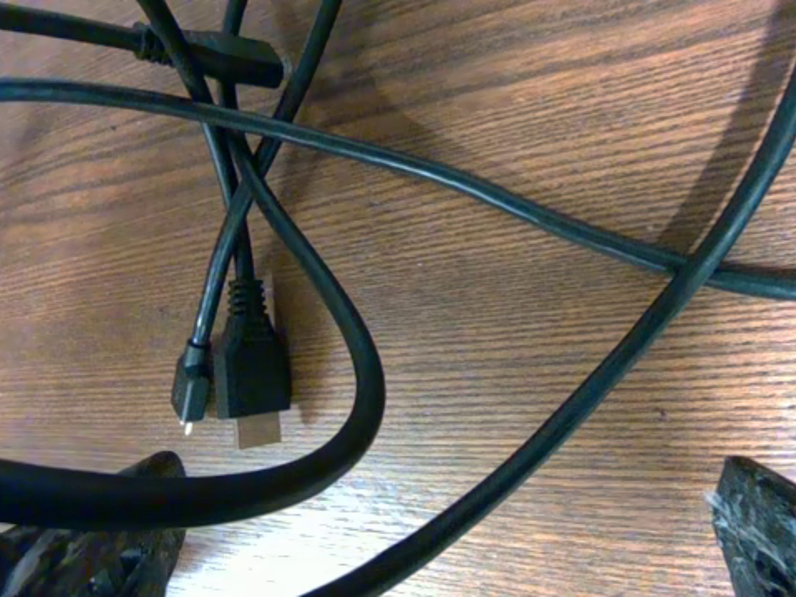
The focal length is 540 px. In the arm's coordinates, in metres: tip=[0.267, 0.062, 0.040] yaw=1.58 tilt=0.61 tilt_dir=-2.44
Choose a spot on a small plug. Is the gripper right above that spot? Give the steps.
Small plug: pixel (252, 375)
Where the gripper would land: (533, 434)
Error right in the image: about -0.085 m
Error up in the image: about 0.012 m
Image right, in the arm's axes = (cos(yaw), sin(yaw)) = (cos(1.58), sin(1.58)) = (-0.009, 1.000)
Image up, in the arm's axes = (-sin(yaw), cos(yaw)) = (-1.000, -0.009)
Move = error right * image right + error up * image up = -0.085 * (-0.009, 1.000) + 0.012 * (-1.000, -0.009) = (-0.011, -0.085) m
Target = tip + move = (0.267, 0.062) + (-0.011, -0.085) = (0.256, -0.023) m
Length of the move = sqrt((-0.011)^2 + (-0.085)^2) = 0.086 m
Lined up (within 0.02 m)? 0.086 >= 0.02, so no
